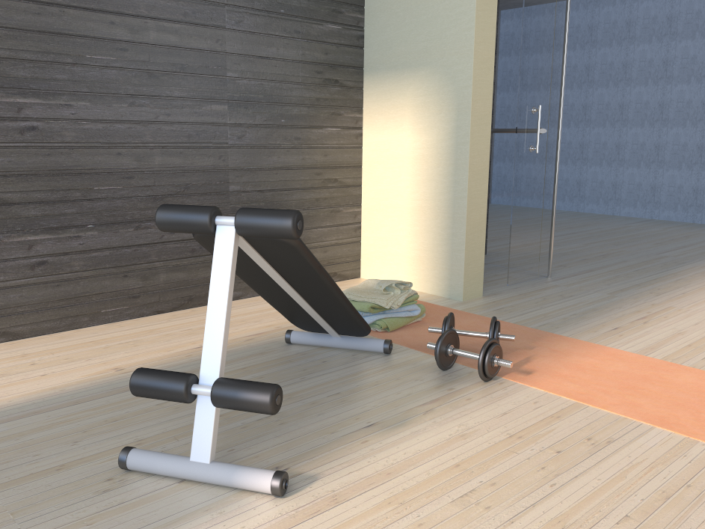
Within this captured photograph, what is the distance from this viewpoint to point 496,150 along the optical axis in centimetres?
486

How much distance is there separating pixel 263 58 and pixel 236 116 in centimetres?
38

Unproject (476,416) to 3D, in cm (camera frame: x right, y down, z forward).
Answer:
(43, 53, 231)

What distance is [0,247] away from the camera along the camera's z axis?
2985 millimetres

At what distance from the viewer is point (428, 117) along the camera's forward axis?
3.97m

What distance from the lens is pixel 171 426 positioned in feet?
7.22

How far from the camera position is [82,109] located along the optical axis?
314cm

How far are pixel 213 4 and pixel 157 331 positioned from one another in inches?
68.4

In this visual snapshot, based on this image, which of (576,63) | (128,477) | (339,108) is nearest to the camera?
(128,477)

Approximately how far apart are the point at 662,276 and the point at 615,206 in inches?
162

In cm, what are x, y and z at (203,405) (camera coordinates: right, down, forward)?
(-41, 39, 184)

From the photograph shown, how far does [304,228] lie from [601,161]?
5.84 meters

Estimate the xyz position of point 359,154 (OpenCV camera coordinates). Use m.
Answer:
(0.04, -0.73, 4.39)

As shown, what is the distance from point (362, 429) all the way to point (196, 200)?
1902 millimetres

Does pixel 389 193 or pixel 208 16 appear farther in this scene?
pixel 389 193

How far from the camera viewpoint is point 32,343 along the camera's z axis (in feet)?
9.99

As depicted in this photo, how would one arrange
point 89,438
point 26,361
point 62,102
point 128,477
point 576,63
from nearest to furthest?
point 128,477
point 89,438
point 26,361
point 62,102
point 576,63

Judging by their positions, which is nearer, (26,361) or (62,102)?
(26,361)

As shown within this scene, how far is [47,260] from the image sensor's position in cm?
313

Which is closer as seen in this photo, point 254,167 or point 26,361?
point 26,361

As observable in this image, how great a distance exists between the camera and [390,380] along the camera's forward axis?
8.66 feet

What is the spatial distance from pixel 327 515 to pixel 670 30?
802 cm

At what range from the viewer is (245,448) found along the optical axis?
6.72 feet
